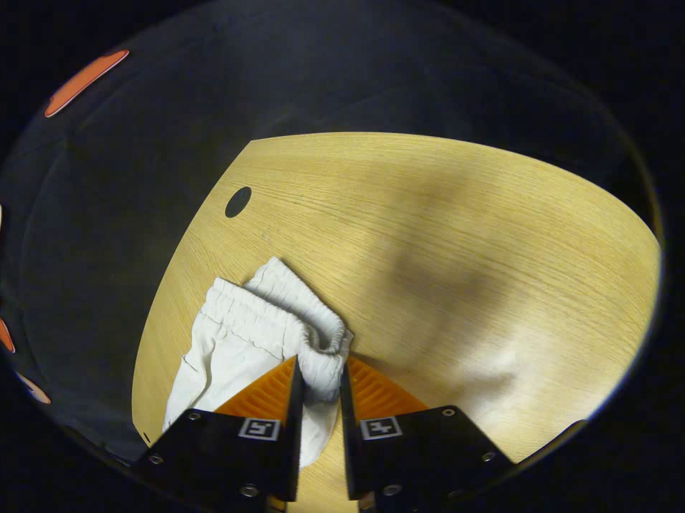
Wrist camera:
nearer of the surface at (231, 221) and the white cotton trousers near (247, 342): The white cotton trousers near (247, 342)
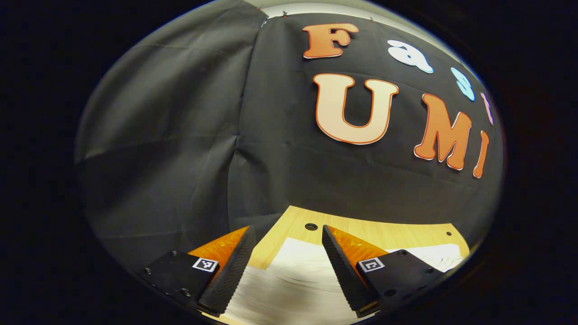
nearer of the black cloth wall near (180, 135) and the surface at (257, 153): The black cloth wall near (180, 135)
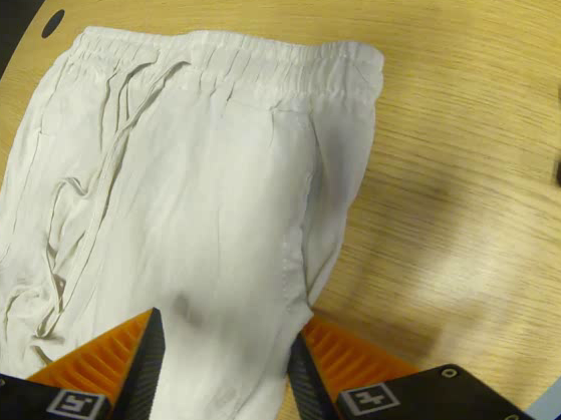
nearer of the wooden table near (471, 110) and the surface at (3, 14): The wooden table near (471, 110)
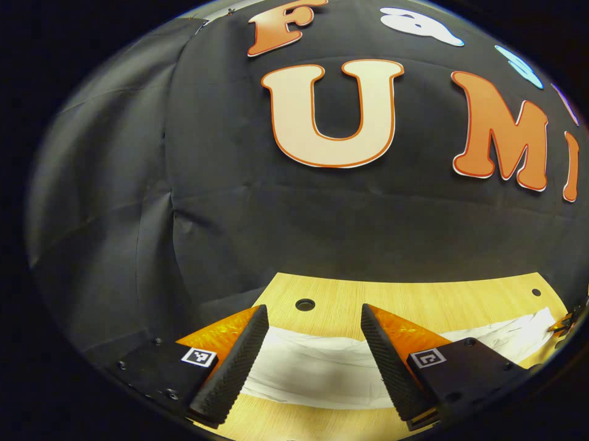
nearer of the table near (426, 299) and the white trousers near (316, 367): The white trousers
